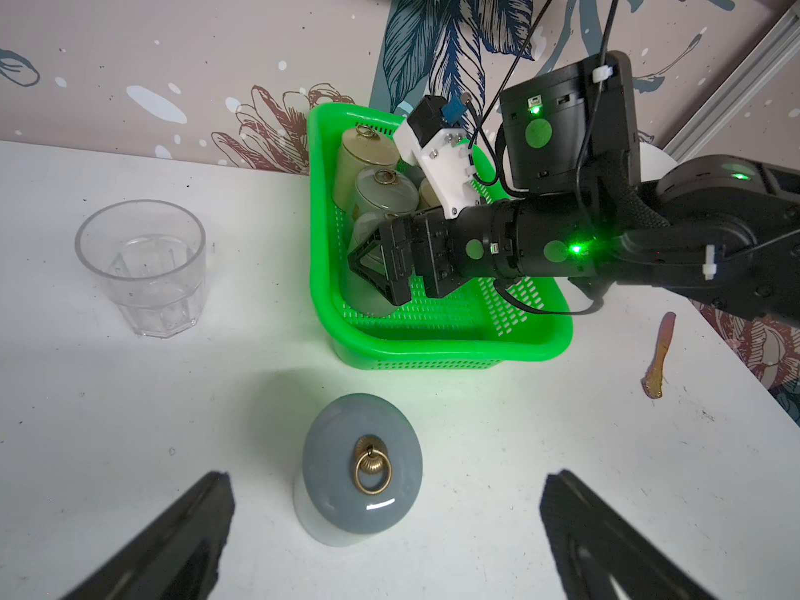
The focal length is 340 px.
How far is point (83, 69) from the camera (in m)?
0.39
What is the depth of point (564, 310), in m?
0.35
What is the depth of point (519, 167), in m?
0.21
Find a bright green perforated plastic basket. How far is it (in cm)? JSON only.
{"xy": [467, 330], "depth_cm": 42.0}
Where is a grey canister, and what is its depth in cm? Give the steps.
Location: (360, 476)
Edges: (302, 459), (420, 486)
Apparent span = sqrt((420 - 302)**2 + (486 - 459)**2) = 121 px
Physical span ~ 7.5 cm
Depth = focal length * physical span / apparent span = 340 * 7.5 / 121 = 21.1 cm
